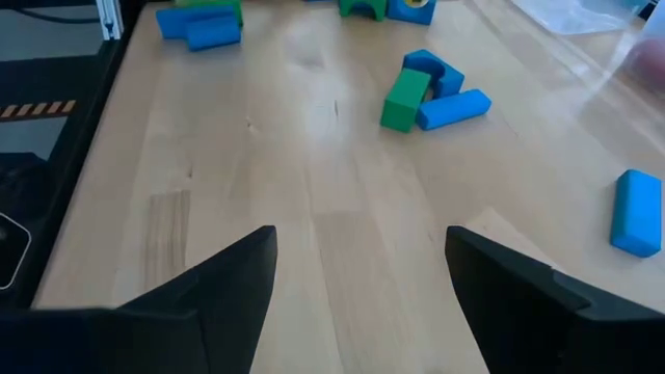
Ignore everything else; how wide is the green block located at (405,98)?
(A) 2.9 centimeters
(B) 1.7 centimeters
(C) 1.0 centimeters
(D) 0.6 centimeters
A

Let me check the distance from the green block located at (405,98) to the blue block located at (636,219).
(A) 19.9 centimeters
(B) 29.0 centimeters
A

